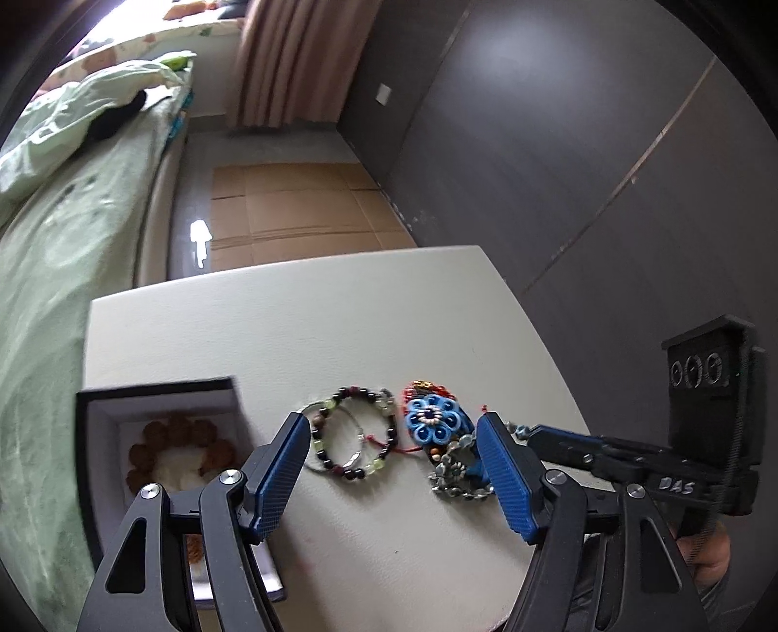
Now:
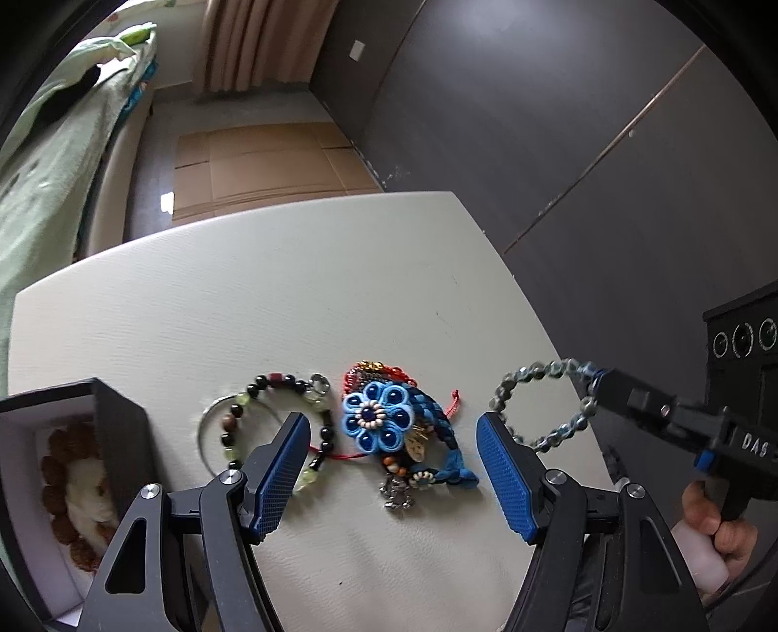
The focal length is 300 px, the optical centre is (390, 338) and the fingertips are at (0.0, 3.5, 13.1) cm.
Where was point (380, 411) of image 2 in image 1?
[438, 412]
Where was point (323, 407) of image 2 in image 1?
[389, 412]
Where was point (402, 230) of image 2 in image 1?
[439, 281]
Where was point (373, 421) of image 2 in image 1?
[432, 419]
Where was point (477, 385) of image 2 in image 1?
[497, 403]
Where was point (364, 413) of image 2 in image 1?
[425, 413]
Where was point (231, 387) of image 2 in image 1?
[319, 395]
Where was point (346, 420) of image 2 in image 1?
[410, 418]
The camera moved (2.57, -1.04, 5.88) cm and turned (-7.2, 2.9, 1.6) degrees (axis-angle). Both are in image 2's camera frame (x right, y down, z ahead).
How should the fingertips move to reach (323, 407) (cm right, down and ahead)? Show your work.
In image 1: (389, 412)
Lens distortion: small
Corrected for the turn = (389, 412) rotated by (7.2, -2.9, -1.6) degrees = (375, 373)
Shift in x = 375 − 323 = 52 px
Pixels from centre = 375 − 390 = -15 px
Depth = (focal length × move right − pixels from centre × move ahead) ÷ shift = (300 × 2.57 − (-15) × 5.88) ÷ 52 = (771 − (-88.2)) ÷ 52 = 859.2 ÷ 52 = 16.5 cm
Right of the camera ≈ -3.8 cm
Down from the camera ≈ 3.9 cm
From the fingertips = (right, down, depth) − fingertips = (-3.8, 3.9, 16.5) − (0.0, 3.5, 13.1) = (-3.8, 0.4, 3.4) cm
Between the fingers? no
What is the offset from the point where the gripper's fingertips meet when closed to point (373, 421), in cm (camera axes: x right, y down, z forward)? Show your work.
In image 1: (432, 419)
Lens distortion: small
Corrected for the turn = (432, 419) rotated by (7.2, -2.9, -1.6) degrees = (417, 378)
Shift in x = 417 − 373 = 44 px
Pixels from centre = 417 − 390 = 27 px
Depth = (focal length × move right − pixels from centre × move ahead) ÷ shift = (300 × 2.57 − 27 × 5.88) ÷ 44 = (771 − 158.76) ÷ 44 = 612.24 ÷ 44 = 13.9 cm
Right of the camera ≈ -0.8 cm
Down from the camera ≈ 4.0 cm
From the fingertips = (right, down, depth) − fingertips = (-0.8, 4.0, 13.9) − (0.0, 3.5, 13.1) = (-0.8, 0.5, 0.8) cm
Between the fingers? maybe
